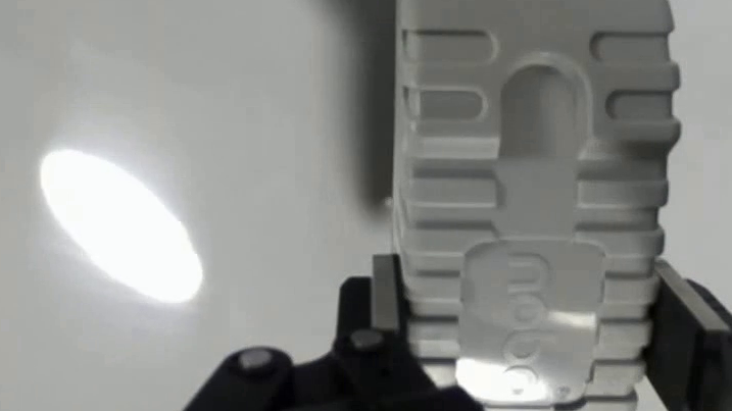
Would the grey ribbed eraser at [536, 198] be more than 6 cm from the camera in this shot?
Yes.
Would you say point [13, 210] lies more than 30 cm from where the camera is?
No.
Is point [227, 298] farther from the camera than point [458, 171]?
Yes.
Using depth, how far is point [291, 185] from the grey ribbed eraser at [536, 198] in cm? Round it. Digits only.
10
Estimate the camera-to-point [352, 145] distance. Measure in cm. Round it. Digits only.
23
